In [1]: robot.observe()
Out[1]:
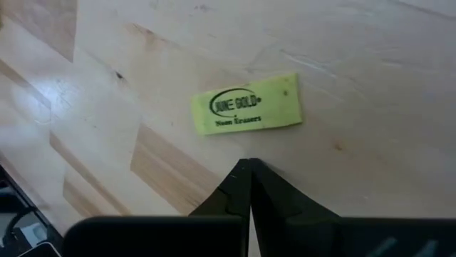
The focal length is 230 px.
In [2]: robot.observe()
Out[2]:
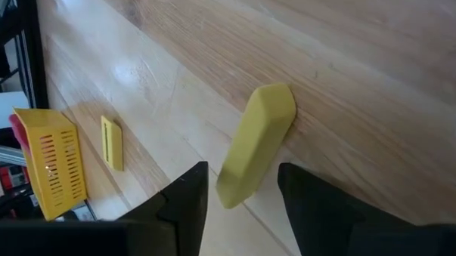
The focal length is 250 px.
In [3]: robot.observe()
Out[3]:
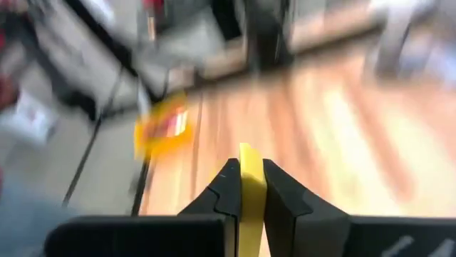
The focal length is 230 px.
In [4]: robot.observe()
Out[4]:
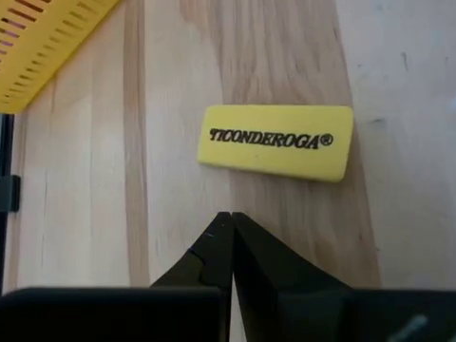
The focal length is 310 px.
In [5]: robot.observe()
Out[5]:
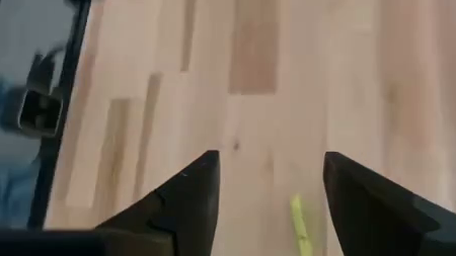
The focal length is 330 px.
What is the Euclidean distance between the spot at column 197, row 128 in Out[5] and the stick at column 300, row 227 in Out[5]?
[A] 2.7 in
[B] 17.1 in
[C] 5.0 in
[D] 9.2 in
[C]
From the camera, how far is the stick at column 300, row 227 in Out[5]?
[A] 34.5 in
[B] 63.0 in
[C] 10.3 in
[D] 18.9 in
[C]
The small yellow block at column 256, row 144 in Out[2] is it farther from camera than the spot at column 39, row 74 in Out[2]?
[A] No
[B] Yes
[A]
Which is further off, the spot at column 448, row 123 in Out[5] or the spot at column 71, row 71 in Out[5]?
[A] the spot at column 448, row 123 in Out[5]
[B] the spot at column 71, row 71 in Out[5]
[B]
